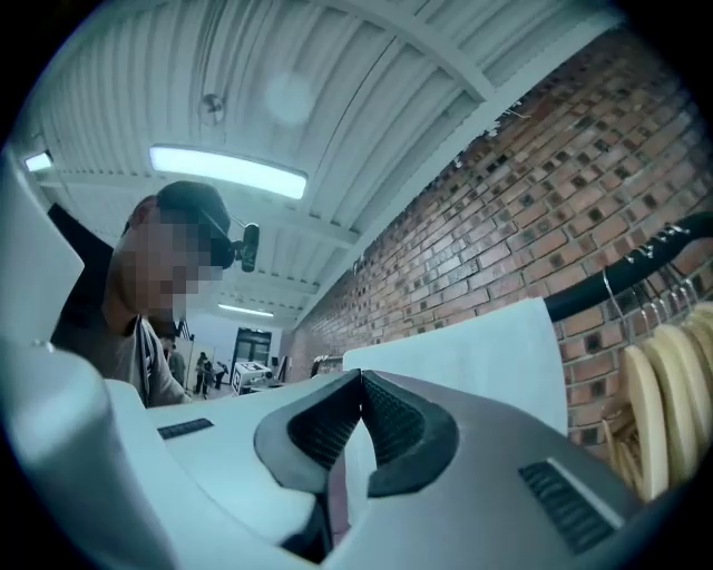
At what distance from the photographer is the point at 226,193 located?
120.6 centimetres

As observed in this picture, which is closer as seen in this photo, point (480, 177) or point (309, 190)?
point (480, 177)

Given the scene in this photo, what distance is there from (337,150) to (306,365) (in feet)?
8.573

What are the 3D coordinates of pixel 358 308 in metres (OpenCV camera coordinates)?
(-0.008, 0.167, 1.313)

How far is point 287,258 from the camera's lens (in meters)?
2.233

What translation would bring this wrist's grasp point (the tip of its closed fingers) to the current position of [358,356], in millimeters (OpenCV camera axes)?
(5, 104, 262)

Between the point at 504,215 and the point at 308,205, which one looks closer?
the point at 504,215

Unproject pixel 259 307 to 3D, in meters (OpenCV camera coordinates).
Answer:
(-2.157, 0.434, 3.323)

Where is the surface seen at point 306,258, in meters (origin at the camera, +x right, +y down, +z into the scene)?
(-0.717, -0.397, 2.245)

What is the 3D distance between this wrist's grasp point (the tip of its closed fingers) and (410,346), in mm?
168

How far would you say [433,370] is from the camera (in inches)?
7.73

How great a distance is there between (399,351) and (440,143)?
1.494 metres

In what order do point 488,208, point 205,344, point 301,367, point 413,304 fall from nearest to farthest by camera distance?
point 488,208 → point 413,304 → point 301,367 → point 205,344

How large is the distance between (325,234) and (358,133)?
939mm

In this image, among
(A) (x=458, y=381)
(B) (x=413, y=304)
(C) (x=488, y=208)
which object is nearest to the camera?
(A) (x=458, y=381)

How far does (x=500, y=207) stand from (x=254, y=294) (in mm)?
3796

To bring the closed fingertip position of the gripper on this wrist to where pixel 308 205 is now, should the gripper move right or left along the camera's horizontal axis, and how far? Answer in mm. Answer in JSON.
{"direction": "left", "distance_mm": 485}

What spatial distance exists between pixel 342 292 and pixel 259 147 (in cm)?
145.8

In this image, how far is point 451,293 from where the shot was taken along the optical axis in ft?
2.070

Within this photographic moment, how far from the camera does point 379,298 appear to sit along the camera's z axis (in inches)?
42.67

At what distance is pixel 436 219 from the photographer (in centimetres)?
77.7

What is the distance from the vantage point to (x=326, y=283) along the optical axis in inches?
88.29

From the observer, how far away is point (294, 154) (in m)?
1.053

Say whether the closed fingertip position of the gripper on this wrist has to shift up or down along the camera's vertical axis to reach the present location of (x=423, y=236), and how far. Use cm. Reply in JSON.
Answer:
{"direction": "up", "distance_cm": 32.2}

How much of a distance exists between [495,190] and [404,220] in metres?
0.564

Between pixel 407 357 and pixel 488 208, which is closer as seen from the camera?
pixel 407 357

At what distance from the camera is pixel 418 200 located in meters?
0.932
